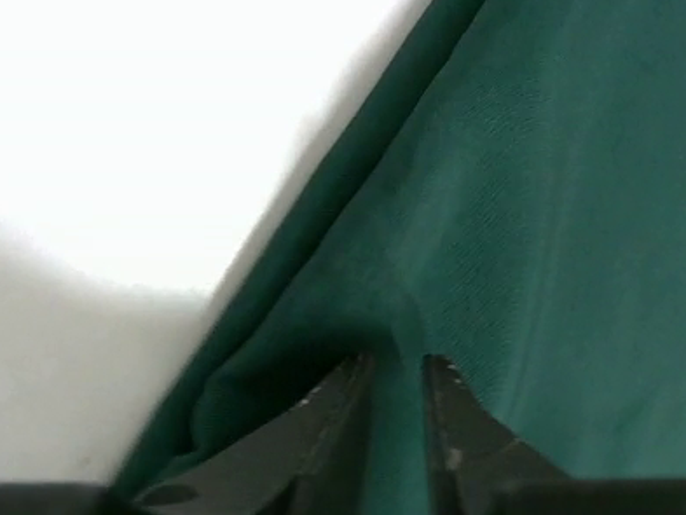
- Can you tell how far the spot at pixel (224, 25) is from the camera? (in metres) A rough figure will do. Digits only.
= 0.13
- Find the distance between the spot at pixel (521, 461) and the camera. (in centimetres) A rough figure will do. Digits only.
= 8
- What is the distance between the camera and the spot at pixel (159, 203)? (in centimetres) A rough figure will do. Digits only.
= 12
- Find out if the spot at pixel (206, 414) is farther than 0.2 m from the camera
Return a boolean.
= false
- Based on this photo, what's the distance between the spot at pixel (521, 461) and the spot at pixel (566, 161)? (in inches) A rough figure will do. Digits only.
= 4
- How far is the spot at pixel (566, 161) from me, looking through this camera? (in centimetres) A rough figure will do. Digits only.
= 17
